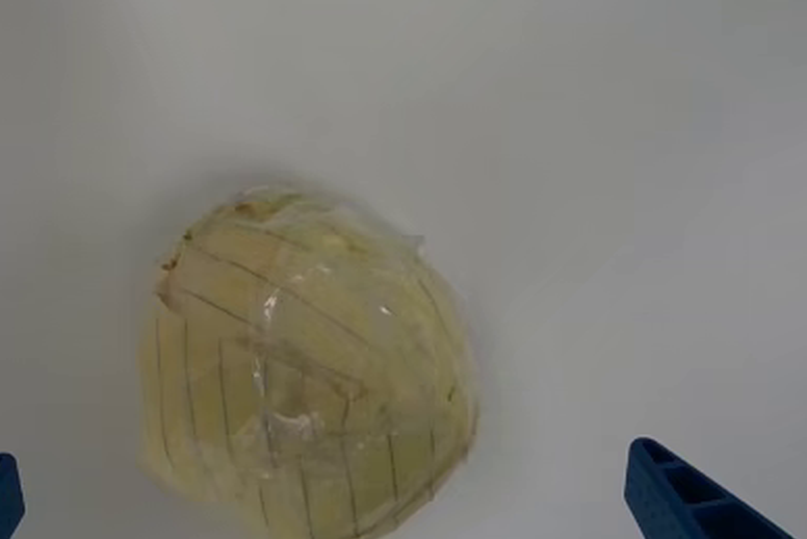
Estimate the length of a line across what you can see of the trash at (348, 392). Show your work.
Actual size ≈ 6.4 cm
Opposite edges: (155, 289), (465, 455)
Apparent size = √((465 - 155)² + (455 - 289)²) = 352 px
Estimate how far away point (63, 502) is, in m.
0.181
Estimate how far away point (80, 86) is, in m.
0.189
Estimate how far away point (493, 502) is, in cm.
19.4
